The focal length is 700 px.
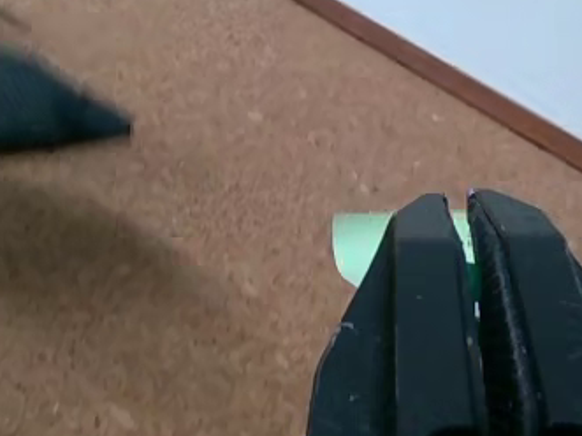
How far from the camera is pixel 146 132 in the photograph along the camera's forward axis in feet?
0.805

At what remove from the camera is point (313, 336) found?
19.1 cm

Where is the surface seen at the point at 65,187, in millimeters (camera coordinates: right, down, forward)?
(-68, -10, 222)

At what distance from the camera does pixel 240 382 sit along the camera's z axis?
0.179 meters

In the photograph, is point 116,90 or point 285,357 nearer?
point 285,357

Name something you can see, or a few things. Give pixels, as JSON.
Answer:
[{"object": "green note", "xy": [363, 241]}]

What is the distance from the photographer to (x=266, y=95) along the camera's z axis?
0.270 m

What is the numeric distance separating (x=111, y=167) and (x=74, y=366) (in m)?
0.074

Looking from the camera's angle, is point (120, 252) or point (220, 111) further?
point (220, 111)

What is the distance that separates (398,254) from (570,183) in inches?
7.98

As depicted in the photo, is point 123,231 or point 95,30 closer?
point 123,231

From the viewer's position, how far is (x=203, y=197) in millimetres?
225

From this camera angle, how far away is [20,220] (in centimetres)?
21.0

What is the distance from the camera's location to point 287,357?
185 millimetres

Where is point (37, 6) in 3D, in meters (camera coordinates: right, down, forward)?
(-0.106, -0.090, 0.298)

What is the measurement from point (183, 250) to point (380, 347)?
0.146 meters

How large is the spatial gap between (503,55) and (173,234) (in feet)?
0.589

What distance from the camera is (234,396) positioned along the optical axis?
0.577ft
